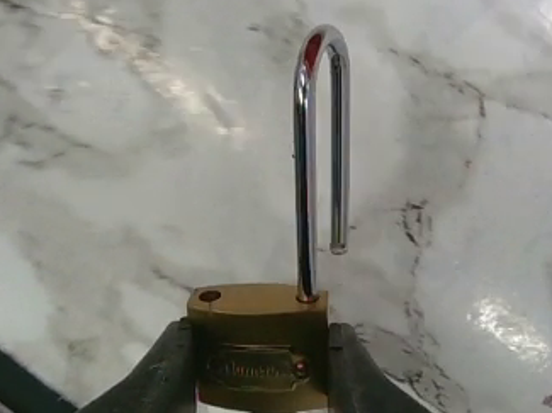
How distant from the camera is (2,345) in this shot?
226 millimetres

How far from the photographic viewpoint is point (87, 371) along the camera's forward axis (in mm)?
222

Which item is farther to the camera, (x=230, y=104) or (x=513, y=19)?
(x=230, y=104)

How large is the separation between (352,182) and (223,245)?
1.70 inches

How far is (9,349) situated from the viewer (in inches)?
8.87

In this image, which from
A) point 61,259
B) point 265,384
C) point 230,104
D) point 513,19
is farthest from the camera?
point 61,259

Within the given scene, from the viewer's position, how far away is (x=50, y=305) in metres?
0.217

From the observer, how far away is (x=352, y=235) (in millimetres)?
191

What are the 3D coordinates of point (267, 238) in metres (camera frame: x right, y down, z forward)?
(-0.002, 0.010, 0.197)

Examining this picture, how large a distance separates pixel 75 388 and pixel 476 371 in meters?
0.132

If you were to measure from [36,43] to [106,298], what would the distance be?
7.9cm

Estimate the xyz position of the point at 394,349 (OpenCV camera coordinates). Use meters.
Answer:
(0.036, 0.043, 0.198)

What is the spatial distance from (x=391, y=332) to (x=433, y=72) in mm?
76

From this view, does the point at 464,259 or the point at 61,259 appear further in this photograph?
the point at 61,259

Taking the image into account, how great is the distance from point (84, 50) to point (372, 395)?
137 millimetres

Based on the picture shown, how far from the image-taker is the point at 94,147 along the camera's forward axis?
199 mm

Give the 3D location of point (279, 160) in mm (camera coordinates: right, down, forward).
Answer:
(1, -13, 189)

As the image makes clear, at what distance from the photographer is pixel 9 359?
0.753ft

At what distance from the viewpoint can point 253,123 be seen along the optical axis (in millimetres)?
188

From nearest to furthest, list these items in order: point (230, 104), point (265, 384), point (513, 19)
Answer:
1. point (265, 384)
2. point (513, 19)
3. point (230, 104)

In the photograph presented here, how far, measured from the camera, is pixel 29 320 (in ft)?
0.724

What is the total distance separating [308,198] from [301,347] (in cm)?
3.1

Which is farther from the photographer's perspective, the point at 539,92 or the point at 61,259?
the point at 61,259
